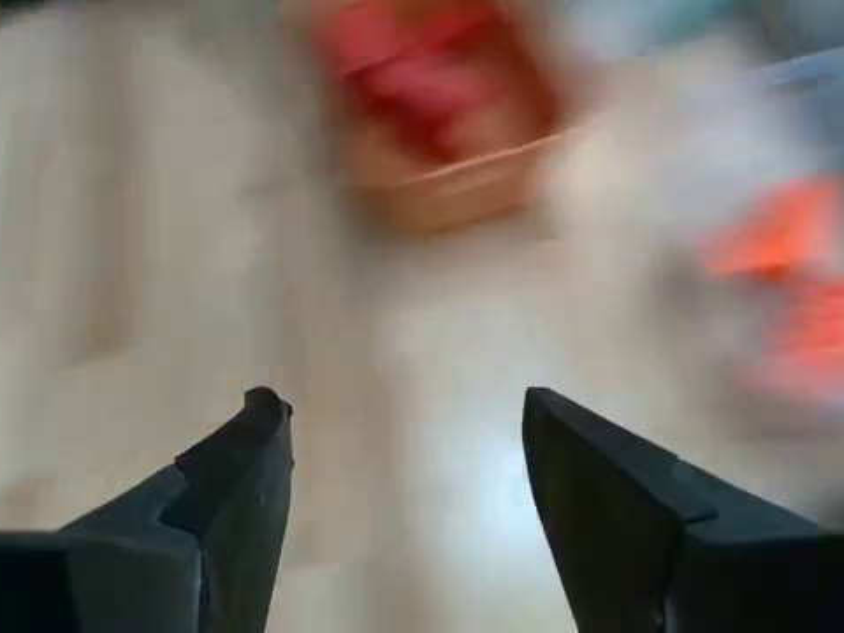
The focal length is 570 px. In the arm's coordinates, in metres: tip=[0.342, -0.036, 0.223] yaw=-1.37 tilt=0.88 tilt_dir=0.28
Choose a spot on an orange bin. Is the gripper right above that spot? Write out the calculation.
Orange bin: at (454, 167)
Spot straight below the gripper: (408, 562)
Offset right in the image ≈ 0.036 m
Offset up in the image ≈ 0.194 m
Image right, in the arm's axes = (cos(yaw), sin(yaw)) = (cos(-1.37), sin(-1.37)) = (0.199, -0.980)
Image up, in the arm's axes = (-sin(yaw), cos(yaw)) = (0.980, 0.199)
Move = offset right · image right + offset up · image up = 0.036 · (0.199, -0.980) + 0.194 · (0.980, 0.199) = (0.197, 0.003) m
New position = tip + move = (0.342, -0.036) + (0.197, 0.003) = (0.539, -0.033) m
Distance to move = √(0.197² + 0.003²) = 0.197 m
Lined up (within 0.02 m)? 0.197 ≥ 0.02, so no
